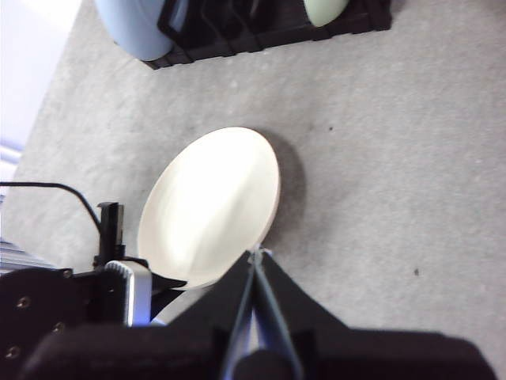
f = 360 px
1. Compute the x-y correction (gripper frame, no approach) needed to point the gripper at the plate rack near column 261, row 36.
0.4 centimeters right; 8.9 centimeters up
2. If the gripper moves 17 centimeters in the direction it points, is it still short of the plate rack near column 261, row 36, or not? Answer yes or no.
yes
